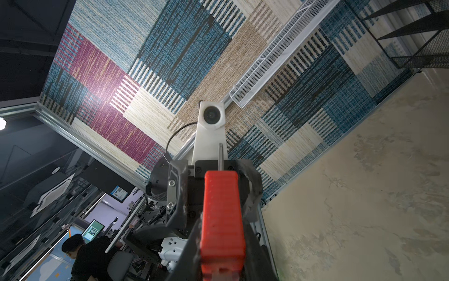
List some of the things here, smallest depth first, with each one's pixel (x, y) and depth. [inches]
white mesh tray: [309, 16]; 17.8 in
black monitor: [98, 174]; 29.7 in

